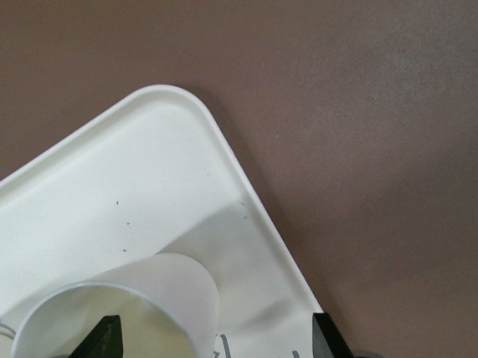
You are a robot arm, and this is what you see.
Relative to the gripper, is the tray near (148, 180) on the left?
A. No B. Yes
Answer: B
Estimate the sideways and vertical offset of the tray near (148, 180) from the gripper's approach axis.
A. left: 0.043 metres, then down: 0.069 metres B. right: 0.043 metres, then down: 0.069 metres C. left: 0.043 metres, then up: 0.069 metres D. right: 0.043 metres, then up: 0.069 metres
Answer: C
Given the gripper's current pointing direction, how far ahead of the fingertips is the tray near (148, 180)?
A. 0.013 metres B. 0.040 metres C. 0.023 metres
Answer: B
